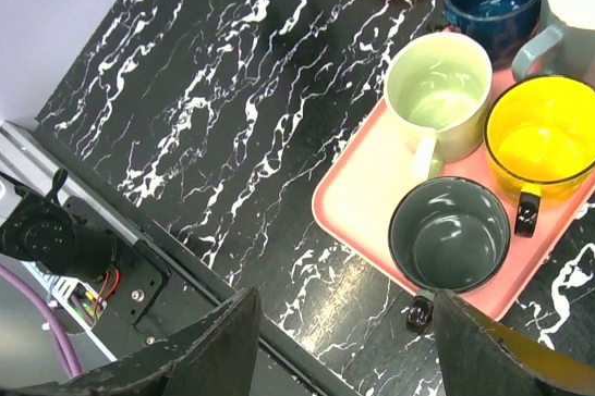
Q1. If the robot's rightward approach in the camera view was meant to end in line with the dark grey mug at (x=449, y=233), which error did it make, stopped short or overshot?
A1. stopped short

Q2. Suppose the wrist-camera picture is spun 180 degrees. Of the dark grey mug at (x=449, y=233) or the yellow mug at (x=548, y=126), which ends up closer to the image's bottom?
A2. the yellow mug

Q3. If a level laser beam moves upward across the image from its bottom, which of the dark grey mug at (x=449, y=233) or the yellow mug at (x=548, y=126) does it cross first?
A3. the dark grey mug

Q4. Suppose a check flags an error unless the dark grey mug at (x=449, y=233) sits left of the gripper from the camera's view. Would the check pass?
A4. no

